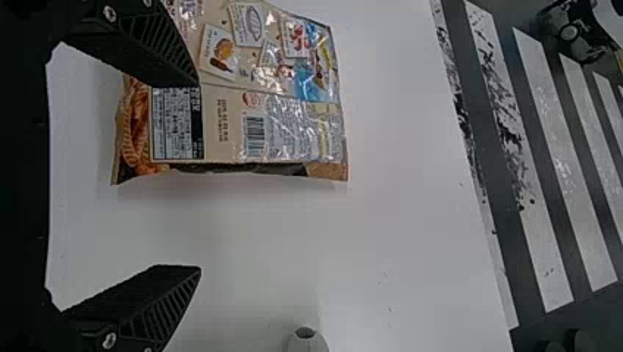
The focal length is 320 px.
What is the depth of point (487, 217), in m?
1.819
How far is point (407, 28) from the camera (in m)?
0.512
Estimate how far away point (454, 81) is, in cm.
202.6
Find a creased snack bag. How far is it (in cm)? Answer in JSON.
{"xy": [253, 122], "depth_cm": 26.8}
